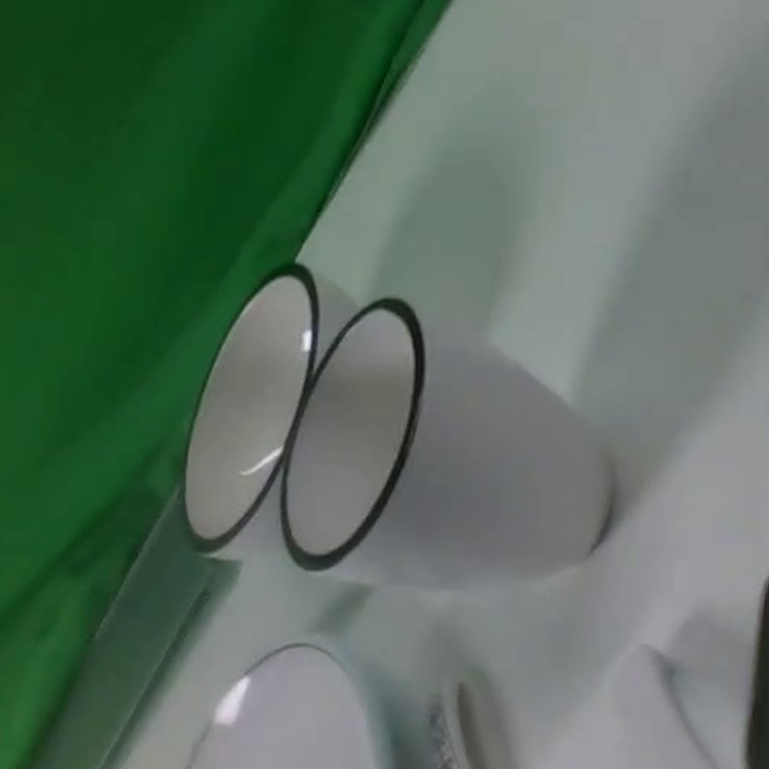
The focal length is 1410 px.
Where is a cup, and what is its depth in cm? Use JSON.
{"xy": [447, 466], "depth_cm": 35.9}
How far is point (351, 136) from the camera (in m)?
0.677
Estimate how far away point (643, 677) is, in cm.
36.5
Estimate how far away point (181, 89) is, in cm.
65.1
